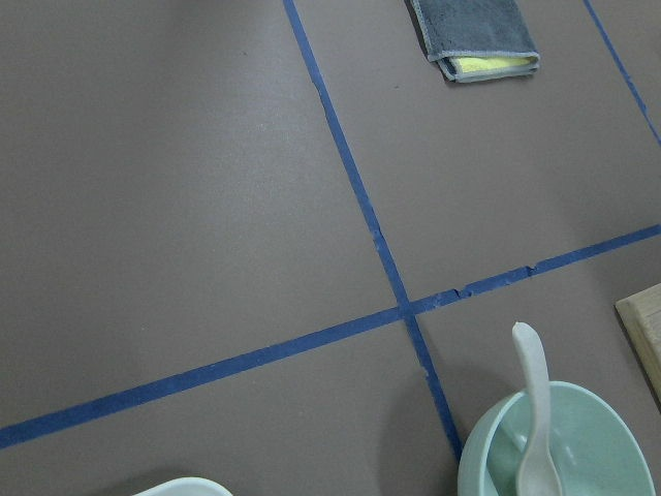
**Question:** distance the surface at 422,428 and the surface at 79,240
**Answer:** The estimated distance from the surface at 79,240 to the surface at 422,428 is 9.6 inches.

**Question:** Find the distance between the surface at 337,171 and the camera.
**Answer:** By my estimate, the surface at 337,171 is 14.2 inches from the camera.

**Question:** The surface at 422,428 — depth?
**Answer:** From the viewpoint of this photo, the surface at 422,428 is 12.5 inches away.

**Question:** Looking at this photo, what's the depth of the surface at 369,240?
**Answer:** Measured from the camera, the surface at 369,240 is 13.8 inches away.

